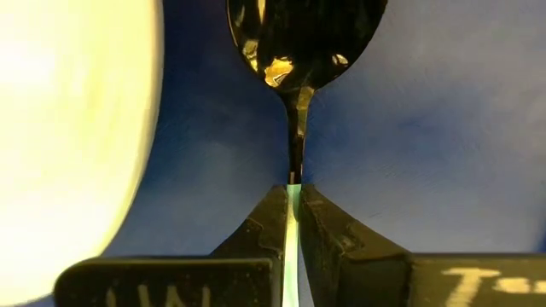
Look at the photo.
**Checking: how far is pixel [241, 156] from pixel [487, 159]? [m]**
around 0.098 metres

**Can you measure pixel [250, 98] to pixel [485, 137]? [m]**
around 0.092 metres

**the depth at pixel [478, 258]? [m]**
around 0.036 metres

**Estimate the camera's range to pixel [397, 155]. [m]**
around 0.111 metres

